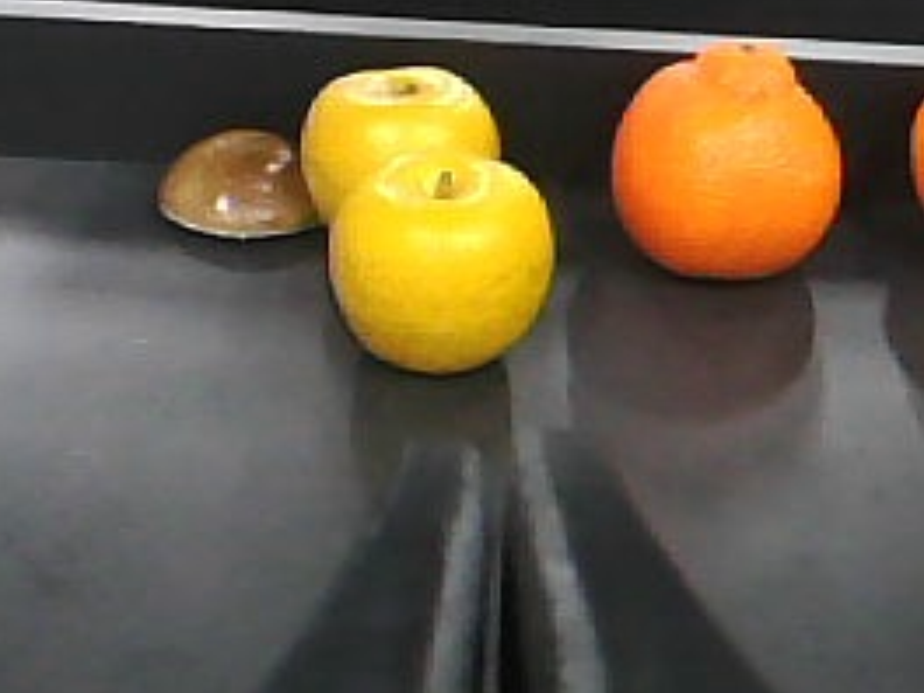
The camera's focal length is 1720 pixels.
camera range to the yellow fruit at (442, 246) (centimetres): 62
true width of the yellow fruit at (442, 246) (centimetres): 8
